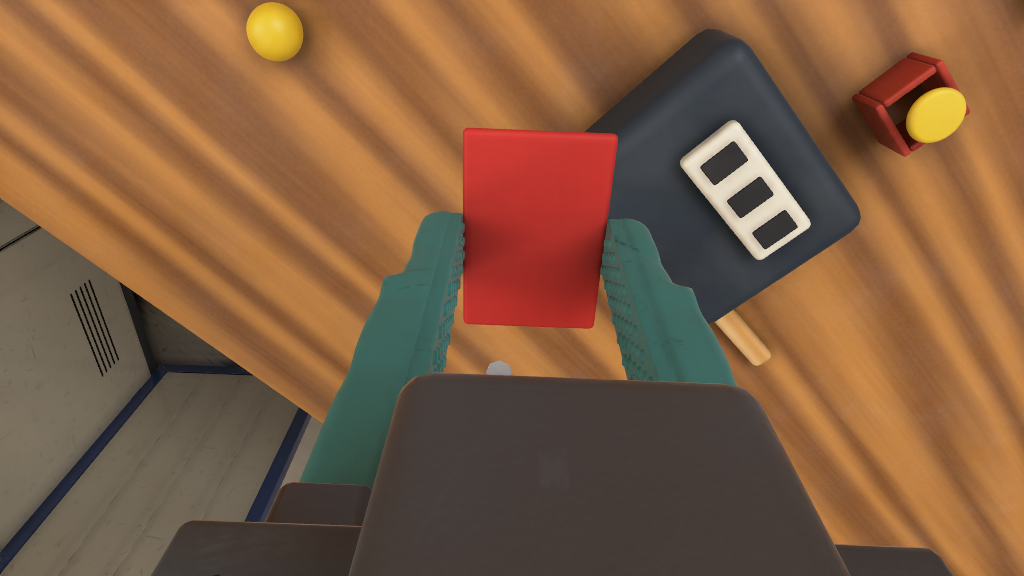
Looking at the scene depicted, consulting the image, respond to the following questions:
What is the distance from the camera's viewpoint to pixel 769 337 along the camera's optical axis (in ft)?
1.276

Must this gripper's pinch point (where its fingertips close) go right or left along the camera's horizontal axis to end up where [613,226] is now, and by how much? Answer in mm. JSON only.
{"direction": "right", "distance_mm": 21}

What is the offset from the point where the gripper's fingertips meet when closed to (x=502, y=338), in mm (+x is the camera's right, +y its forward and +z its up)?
(-12, 224, -47)

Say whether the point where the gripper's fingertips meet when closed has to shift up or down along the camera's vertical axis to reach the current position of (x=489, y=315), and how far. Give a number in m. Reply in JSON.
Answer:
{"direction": "down", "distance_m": 0.021}

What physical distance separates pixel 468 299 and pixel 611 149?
0.060 meters

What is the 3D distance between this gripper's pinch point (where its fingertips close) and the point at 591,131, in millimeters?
155

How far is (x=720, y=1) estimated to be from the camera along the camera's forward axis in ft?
0.948

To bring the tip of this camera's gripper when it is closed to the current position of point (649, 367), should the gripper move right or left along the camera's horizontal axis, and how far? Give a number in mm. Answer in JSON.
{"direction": "right", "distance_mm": 19}

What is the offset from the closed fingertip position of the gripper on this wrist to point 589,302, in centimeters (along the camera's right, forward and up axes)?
(1.7, 0.7, -1.7)

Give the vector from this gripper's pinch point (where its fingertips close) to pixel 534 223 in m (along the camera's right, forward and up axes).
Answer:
(0.000, -0.006, 0.005)

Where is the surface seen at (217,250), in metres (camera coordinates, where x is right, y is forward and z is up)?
(-0.181, 0.361, 0.023)

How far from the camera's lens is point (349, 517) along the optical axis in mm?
72

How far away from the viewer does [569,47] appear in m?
0.300

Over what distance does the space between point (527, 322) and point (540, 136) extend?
0.186 ft

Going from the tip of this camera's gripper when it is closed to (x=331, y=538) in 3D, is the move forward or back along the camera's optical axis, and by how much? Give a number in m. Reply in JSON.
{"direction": "back", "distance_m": 0.107}

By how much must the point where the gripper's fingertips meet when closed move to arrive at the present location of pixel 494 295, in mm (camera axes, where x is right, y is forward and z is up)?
(-11, 6, -15)

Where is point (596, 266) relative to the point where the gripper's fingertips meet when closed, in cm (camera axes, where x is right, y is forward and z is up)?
(1.8, 0.1, -0.7)

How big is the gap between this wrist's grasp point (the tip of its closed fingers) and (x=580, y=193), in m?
0.020

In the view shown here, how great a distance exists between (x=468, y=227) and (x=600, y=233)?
0.037m

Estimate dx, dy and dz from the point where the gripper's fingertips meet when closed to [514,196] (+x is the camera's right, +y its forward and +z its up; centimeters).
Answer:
(-0.5, -1.0, 1.2)
